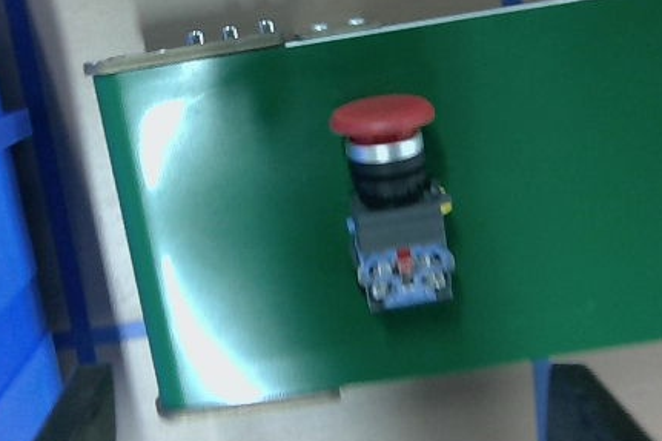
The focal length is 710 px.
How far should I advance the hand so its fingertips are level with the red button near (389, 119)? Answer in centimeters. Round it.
12cm
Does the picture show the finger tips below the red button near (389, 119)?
Yes
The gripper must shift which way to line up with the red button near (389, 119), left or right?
Right
